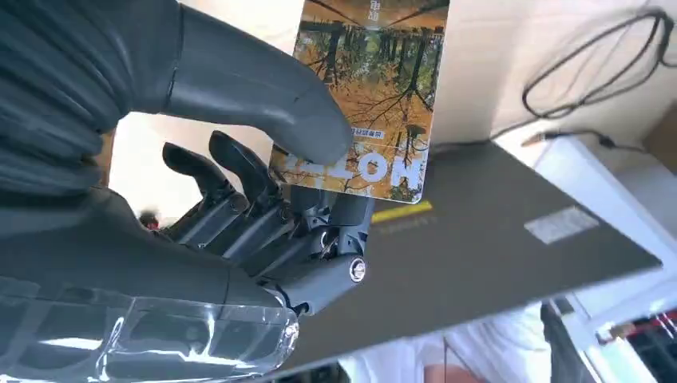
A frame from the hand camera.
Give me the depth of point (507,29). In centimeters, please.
About 34.5 centimeters from the camera.
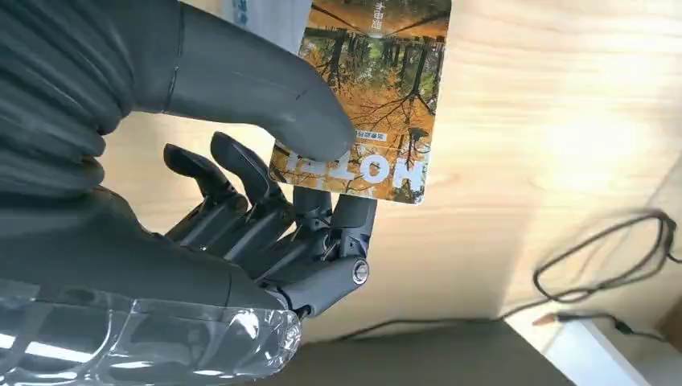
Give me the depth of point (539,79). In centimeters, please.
About 26.2 centimeters from the camera.
